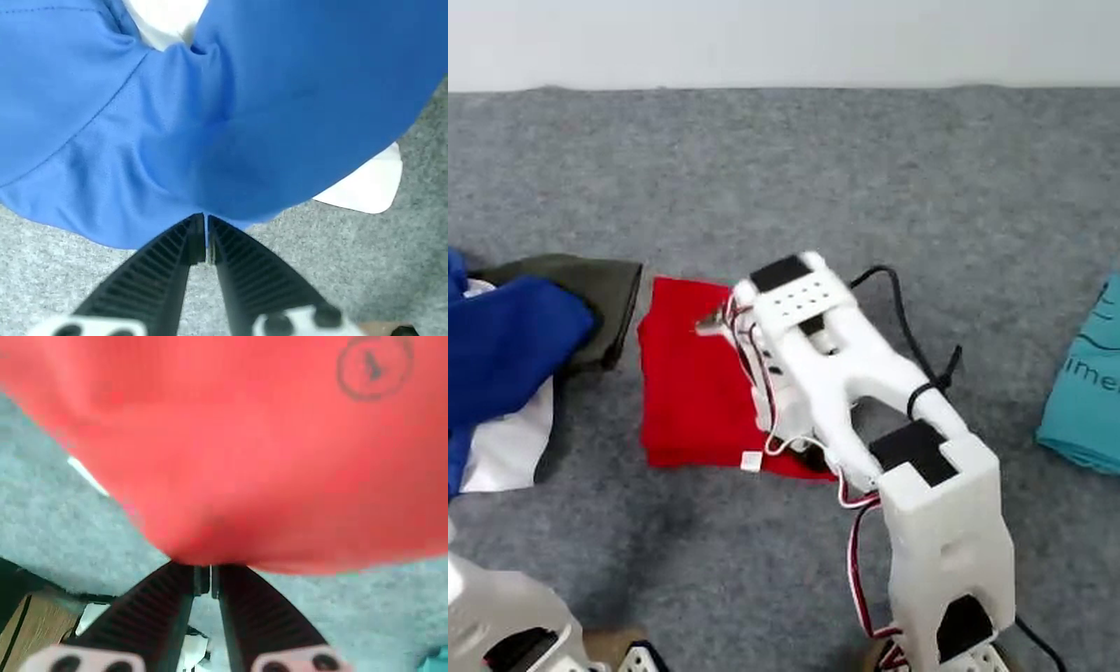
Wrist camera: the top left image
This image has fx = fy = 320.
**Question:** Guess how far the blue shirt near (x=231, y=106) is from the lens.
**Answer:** roughly 11.2 cm

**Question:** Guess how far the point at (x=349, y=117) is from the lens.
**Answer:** roughly 12.2 cm

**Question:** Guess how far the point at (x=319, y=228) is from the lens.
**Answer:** roughly 21.7 cm

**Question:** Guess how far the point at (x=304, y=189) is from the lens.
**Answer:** roughly 12.6 cm

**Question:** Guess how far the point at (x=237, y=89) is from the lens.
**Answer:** roughly 10.8 cm

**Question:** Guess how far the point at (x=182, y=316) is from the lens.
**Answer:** roughly 24.7 cm

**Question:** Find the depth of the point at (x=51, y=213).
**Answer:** roughly 16.0 cm

